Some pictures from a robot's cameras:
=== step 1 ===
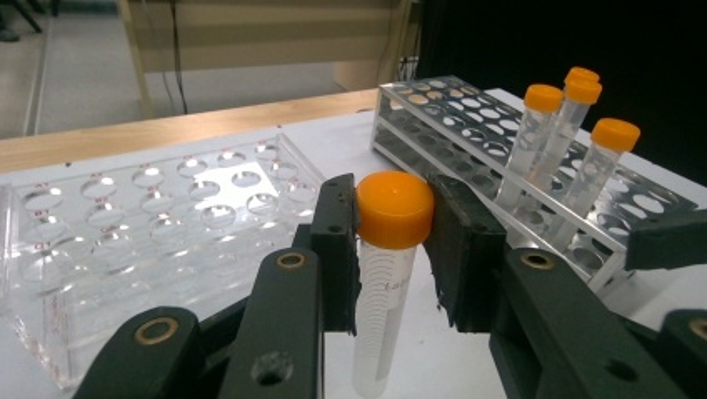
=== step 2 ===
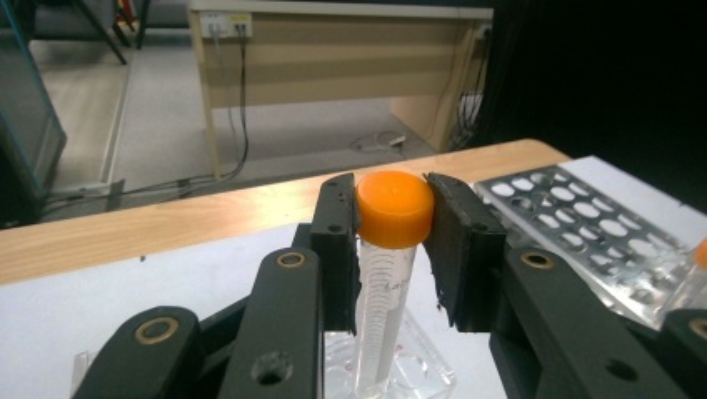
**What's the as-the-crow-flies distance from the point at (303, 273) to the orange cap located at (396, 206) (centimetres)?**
3.8 cm

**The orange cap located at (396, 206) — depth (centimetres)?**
9.6 cm

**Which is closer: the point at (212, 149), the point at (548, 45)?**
The point at (548, 45)

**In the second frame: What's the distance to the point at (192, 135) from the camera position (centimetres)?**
189.8 cm

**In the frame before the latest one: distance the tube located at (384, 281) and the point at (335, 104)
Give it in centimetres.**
45.3 cm

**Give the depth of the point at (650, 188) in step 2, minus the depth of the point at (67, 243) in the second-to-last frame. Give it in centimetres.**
31.6 cm

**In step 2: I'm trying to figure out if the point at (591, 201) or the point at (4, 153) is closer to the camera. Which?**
The point at (591, 201)

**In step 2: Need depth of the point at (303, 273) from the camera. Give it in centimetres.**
6.6 cm

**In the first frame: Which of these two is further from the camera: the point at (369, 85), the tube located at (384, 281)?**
The point at (369, 85)

